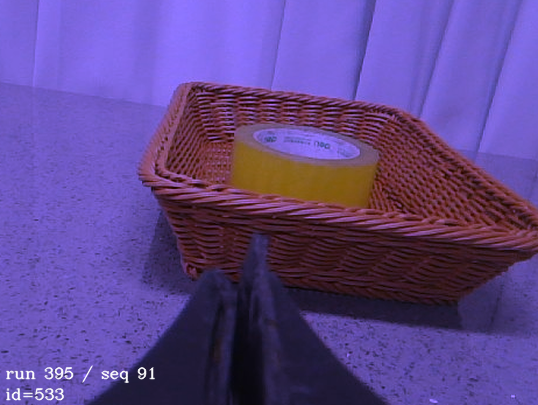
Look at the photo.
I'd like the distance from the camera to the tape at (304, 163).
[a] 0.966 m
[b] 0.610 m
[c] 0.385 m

c

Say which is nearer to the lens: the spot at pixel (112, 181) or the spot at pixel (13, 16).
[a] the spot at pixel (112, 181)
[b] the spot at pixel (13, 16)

a

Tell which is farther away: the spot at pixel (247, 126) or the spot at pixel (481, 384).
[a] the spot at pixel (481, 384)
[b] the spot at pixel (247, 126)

b

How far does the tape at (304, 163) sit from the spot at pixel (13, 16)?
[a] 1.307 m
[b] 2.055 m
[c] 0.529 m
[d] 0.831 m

c

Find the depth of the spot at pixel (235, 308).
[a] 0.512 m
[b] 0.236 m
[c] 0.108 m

c

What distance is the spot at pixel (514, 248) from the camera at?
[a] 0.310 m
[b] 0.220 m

a

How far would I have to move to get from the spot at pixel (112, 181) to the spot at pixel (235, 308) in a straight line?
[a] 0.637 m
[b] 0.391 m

b

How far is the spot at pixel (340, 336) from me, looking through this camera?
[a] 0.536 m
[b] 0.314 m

b

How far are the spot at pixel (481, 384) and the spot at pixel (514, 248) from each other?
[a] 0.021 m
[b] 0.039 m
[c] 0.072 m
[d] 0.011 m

c

